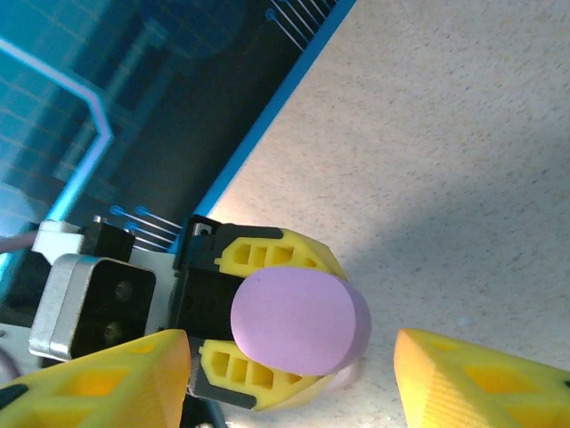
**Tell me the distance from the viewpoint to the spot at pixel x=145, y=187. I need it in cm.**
Around 64.4 centimetres.

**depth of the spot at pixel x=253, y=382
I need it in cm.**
Around 15.5 centimetres.

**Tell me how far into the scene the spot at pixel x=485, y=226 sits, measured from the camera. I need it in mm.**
Around 325 millimetres.

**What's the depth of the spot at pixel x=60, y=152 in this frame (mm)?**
Around 548 millimetres.

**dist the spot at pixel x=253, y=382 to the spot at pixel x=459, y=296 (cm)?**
Around 23.7 centimetres.

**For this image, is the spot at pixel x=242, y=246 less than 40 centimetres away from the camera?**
Yes.

